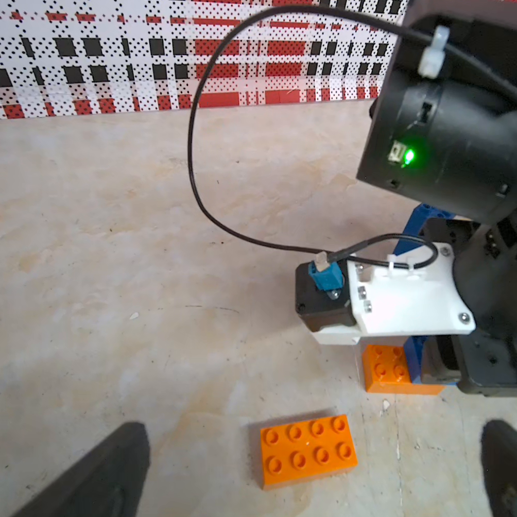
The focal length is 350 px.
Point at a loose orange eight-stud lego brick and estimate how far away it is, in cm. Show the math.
Pixel: (307, 450)
Opposite edges: (261, 459), (353, 442)
Apparent size = sqrt((353 - 261)^2 + (459 - 442)^2) = 94 px
Physical size: about 6.3 cm
Distance from the camera = focal length * physical size / apparent size = 350 * 6.3 / 94 = 23.5 cm
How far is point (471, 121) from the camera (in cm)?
11.9
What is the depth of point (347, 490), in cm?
24.0
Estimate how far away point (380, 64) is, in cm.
67.4
